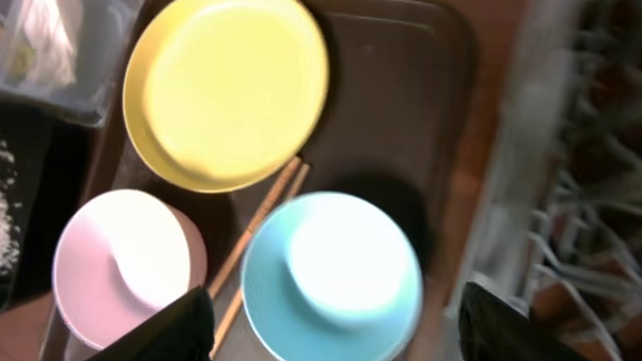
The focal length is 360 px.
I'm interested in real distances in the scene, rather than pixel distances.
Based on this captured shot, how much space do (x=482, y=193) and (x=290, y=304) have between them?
16.7 cm

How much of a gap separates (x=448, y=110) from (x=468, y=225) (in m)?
0.089

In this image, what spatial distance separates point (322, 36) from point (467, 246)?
0.678 feet

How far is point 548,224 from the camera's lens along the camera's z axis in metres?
0.242

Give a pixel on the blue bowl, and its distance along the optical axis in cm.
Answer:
(332,281), 27.7 cm

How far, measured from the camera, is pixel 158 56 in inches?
12.97

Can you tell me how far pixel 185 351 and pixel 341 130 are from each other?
0.768 ft

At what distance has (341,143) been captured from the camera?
0.963ft

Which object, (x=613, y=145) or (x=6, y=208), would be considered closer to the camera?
(x=613, y=145)

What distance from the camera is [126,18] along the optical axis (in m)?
0.348

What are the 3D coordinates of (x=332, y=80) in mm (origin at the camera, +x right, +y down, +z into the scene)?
(10, -83, 302)

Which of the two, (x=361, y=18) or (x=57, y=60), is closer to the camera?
(x=361, y=18)

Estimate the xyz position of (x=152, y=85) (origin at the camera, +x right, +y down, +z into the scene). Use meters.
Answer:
(-0.153, -0.086, 0.331)

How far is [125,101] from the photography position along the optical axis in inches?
12.48

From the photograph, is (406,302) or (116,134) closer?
(406,302)

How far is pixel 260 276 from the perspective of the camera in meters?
0.255

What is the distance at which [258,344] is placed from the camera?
0.287m

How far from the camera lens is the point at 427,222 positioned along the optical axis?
0.271m
